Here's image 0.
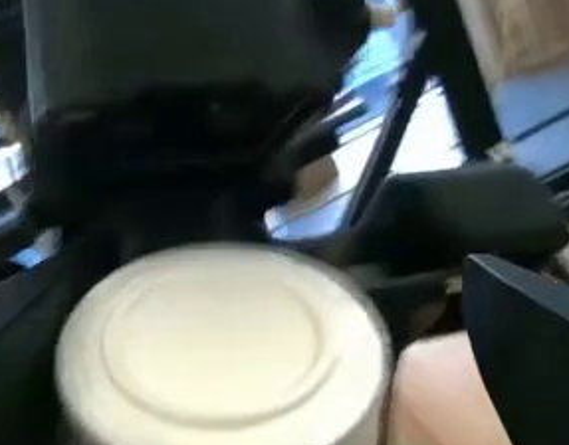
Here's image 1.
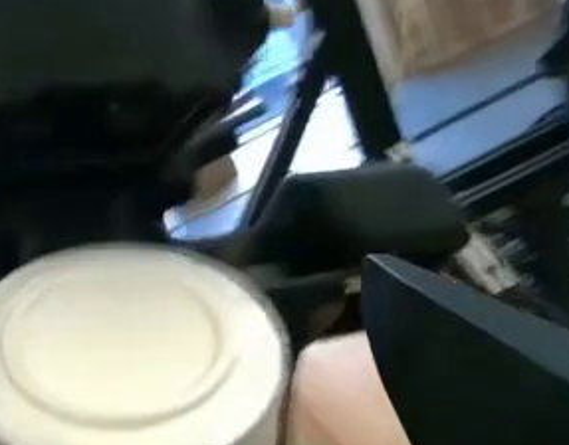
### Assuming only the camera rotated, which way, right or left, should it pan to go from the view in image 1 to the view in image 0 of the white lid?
left

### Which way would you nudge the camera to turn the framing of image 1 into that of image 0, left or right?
left

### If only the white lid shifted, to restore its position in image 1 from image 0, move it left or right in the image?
left

